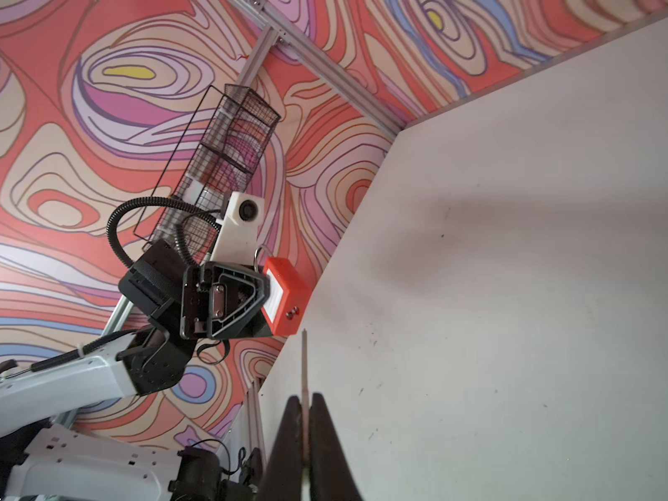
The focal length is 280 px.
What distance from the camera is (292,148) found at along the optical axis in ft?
2.30

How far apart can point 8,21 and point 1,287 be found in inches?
19.95

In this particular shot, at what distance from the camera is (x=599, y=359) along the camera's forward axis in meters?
0.22

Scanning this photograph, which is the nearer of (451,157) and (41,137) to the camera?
(451,157)

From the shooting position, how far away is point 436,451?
0.27m

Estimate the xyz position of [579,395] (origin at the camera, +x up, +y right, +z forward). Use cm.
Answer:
(-9.4, 16.8, 21.6)

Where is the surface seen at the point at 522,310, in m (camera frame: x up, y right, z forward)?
(-0.051, 0.167, 0.274)

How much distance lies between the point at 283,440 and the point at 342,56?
751 millimetres

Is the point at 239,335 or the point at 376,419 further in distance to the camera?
the point at 376,419

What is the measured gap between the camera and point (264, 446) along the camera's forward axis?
537mm

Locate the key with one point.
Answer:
[304,360]

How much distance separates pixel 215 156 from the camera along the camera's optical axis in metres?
0.60

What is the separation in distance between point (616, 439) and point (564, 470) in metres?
0.04

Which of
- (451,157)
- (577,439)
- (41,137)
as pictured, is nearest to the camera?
(577,439)

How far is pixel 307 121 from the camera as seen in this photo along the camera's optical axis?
0.70 m

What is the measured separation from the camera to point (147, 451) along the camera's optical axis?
38.8cm

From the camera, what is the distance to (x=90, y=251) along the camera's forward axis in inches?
22.74

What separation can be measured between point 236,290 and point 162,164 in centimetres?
50.8
